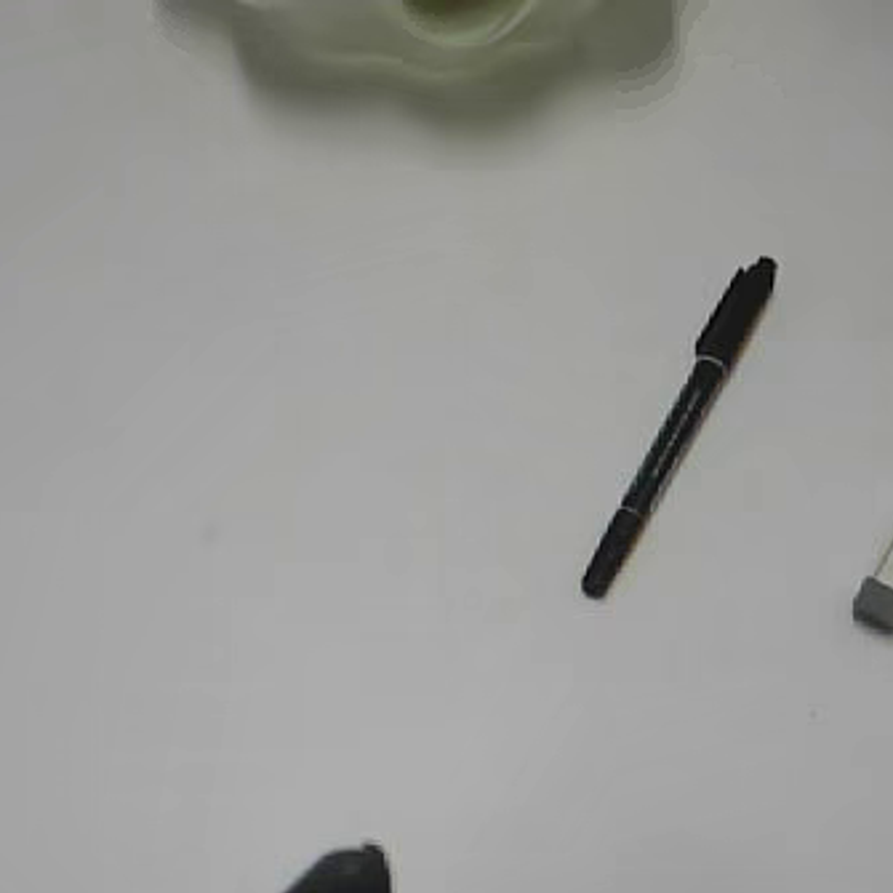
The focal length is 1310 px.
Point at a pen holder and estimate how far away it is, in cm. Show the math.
Pixel: (430, 41)
Endpoints: (278, 42), (569, 42)
Size in pixels = 569 - 278 = 291 px
Actual size ≈ 10.6 cm
Distance = focal length × actual size / size in pixels = 1310 × 10.6 / 291 = 47.7 cm
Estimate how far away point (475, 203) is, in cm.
45.6
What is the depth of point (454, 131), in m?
0.472
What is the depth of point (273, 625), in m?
0.373
